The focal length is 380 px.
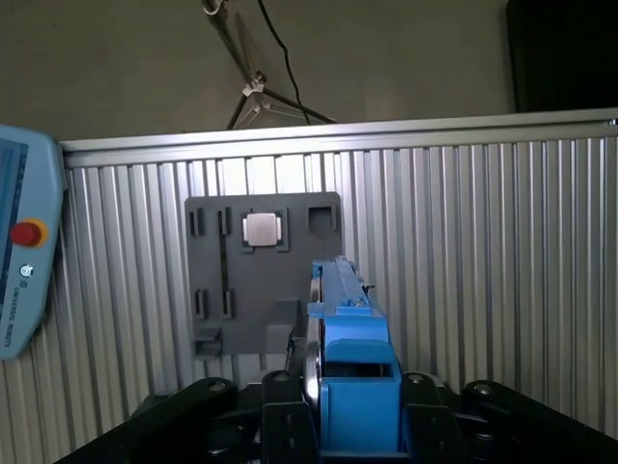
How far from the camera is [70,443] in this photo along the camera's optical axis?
530 mm

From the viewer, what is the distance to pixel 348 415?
106 mm

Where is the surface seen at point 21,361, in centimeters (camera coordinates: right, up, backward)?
(-39.6, -17.0, -52.1)

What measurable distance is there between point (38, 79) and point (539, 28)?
169.1cm

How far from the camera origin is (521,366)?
1.754ft

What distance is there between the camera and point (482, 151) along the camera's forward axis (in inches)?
20.42

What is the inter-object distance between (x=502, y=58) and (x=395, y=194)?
112.1 centimetres

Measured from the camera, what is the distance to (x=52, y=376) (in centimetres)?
52.3

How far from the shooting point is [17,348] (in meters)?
0.486

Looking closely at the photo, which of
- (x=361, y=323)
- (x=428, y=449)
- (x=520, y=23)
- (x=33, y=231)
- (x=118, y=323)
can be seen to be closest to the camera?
(x=428, y=449)

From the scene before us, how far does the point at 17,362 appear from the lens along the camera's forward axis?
0.521 metres

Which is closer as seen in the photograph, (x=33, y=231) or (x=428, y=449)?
(x=428, y=449)

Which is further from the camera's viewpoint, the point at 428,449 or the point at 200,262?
the point at 200,262

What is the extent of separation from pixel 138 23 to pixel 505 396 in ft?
5.167

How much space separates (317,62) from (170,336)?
1.098 metres

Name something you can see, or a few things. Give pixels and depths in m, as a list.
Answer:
- teach pendant (25, 257): 0.477 m
- tripod (257, 91): 0.993 m

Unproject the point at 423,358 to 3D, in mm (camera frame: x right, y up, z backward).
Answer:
(160, -168, -532)

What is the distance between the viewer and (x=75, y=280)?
516 millimetres
